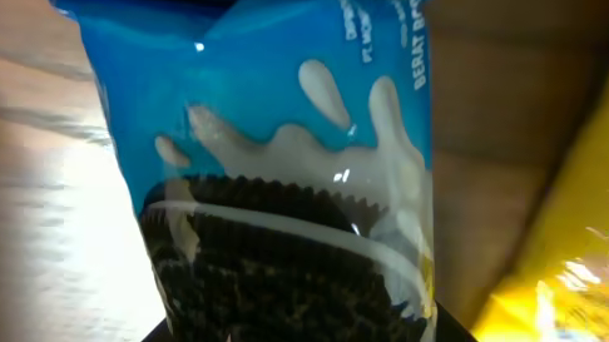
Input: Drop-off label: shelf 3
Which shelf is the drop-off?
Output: Shelf 3
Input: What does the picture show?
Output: A close-up of a blue packet printed with a dark cookie and splashing milk, with something shiny and yellow at the right edge.
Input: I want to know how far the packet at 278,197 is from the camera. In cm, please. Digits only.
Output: 5.4
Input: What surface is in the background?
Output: It looks like a brown wooden surface.
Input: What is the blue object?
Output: A shiny snack packet
